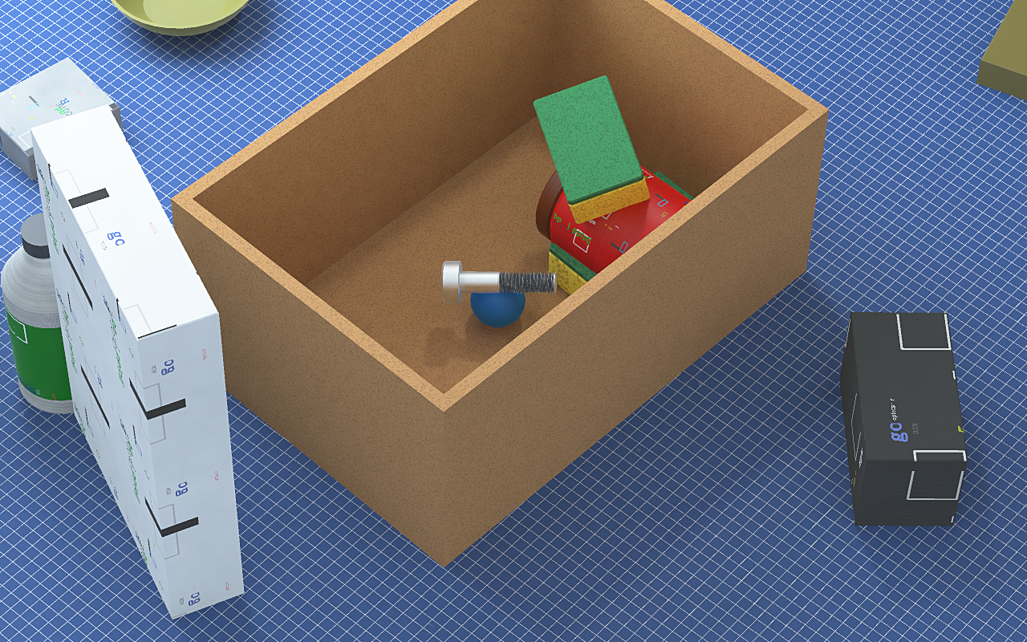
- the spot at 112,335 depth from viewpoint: 1.80 m
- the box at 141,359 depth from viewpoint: 1.74 m
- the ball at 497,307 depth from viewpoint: 2.09 m
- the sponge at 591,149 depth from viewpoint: 2.06 m
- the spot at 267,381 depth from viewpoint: 2.02 m
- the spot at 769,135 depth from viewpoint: 2.08 m
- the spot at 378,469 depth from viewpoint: 1.97 m
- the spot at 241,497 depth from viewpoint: 2.01 m
